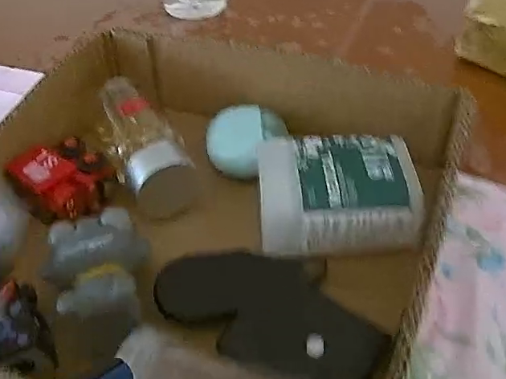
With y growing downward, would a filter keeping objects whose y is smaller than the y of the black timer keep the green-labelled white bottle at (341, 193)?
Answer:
yes
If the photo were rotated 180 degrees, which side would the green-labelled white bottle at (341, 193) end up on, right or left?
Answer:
left
